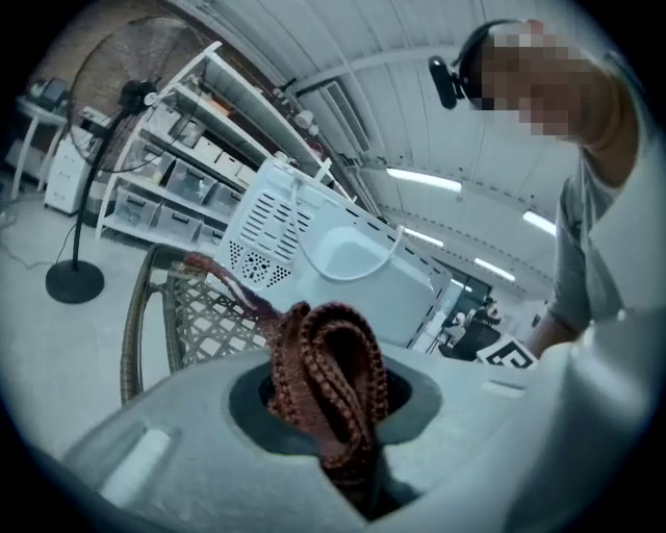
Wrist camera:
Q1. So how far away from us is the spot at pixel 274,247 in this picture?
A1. around 24 centimetres

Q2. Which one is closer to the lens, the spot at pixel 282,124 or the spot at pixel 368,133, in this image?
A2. the spot at pixel 282,124

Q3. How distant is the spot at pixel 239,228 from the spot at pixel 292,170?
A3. around 12 centimetres

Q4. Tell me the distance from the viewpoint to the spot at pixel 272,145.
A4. around 188 centimetres

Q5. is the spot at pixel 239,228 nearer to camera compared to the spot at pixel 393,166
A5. yes

